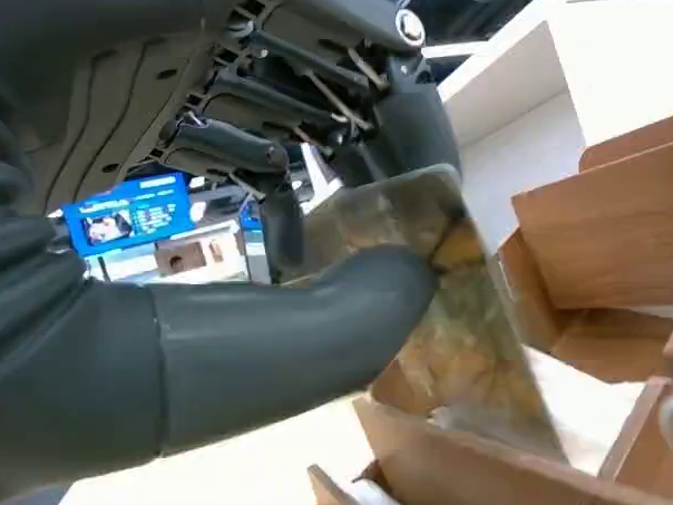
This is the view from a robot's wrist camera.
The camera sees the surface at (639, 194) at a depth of 5 inches.
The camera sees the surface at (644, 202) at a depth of 5 inches.
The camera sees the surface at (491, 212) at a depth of 25 inches.
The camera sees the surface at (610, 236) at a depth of 6 inches.
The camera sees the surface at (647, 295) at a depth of 6 inches.
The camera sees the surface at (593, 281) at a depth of 6 inches.
